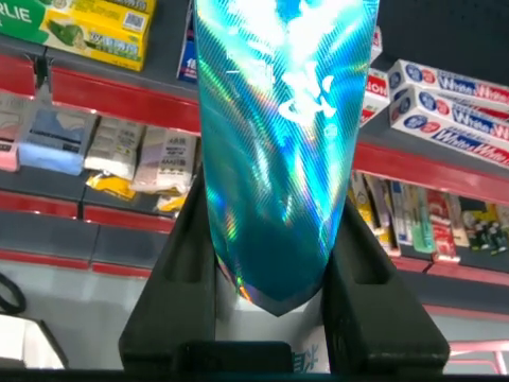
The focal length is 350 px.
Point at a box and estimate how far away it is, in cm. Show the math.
Position in the image: (434, 118)
Opposite edges: (461, 152), (476, 110)
Size in pixels = sqrt((476 - 461)**2 + (152 - 110)**2) = 45 px
Physical size ~ 5.6 cm
Depth = focal length * physical size / size in pixels = 350 * 5.6 / 45 = 43.6 cm
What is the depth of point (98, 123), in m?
0.752
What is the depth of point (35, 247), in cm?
102.3
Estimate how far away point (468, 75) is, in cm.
53.1
